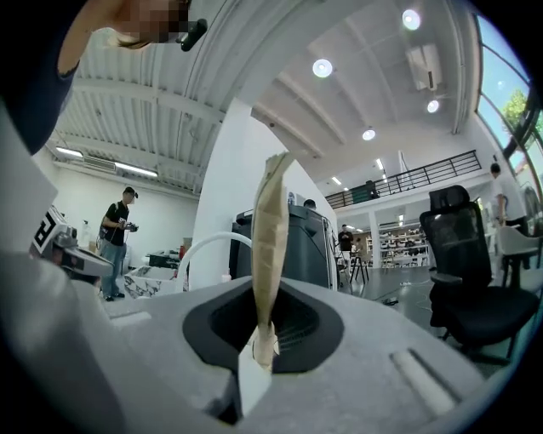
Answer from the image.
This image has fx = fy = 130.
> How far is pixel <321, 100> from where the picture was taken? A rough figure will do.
It's roughly 3.6 m from the lens.
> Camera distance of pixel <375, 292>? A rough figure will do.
About 1.8 m from the camera.
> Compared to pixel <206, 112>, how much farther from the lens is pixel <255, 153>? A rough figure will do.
That's about 0.9 m.
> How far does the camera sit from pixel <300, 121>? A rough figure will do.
Depth: 4.6 m.
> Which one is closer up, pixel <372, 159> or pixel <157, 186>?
The closer one is pixel <157, 186>.
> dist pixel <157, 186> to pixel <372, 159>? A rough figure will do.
Estimated: 7.8 m.
